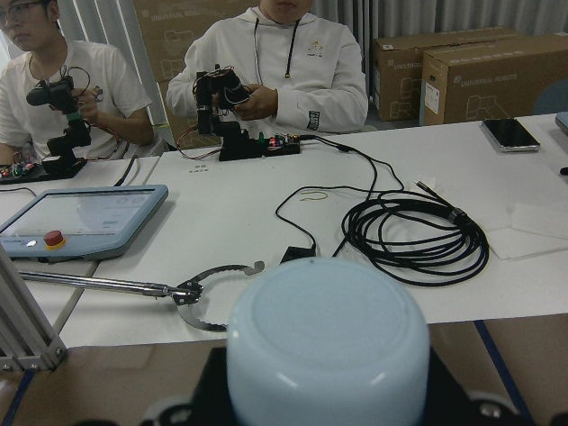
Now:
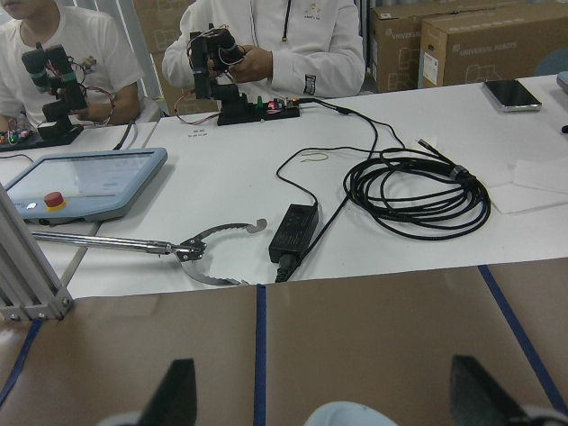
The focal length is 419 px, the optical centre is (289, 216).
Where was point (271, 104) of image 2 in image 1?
[272, 140]
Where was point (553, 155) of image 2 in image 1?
[551, 198]
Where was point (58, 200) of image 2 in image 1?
[58, 239]
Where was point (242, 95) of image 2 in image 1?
[244, 131]
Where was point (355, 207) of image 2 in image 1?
[353, 250]
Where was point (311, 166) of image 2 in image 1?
[310, 205]
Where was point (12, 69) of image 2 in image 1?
[21, 101]
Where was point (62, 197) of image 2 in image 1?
[62, 236]
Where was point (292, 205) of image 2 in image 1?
[290, 248]
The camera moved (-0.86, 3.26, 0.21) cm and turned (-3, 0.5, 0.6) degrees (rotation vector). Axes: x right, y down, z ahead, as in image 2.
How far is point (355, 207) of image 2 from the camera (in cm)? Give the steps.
In image 1: (353, 250)
Lens distortion: small
Without the rotation = (353, 250) rotated by (3, -0.5, -0.6) degrees = (349, 227)
Disparity in y = 227 - 207 = 20 px
Pixels from centre = 227 - 216 = 11 px
Depth = (focal length * move down - pixels from centre * move ahead) / disparity = (419 * 3.26 - 11 * 0.21) / 20 = (1365.94 - 2.31) / 20 = 1363.63 / 20 = 68.2 cm
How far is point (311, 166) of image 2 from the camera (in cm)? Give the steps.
In image 1: (310, 205)
Lens distortion: small
Without the rotation = (310, 205) rotated by (3, -0.5, -0.6) degrees = (306, 183)
Disparity in y = 183 - 166 = 17 px
Pixels from centre = 183 - 216 = -33 px
Depth = (focal length * move down - pixels from centre * move ahead) / disparity = (419 * 3.26 - (-33) * 0.21) / 17 = (1365.94 - (-6.93)) / 17 = 1372.87 / 17 = 80.8 cm
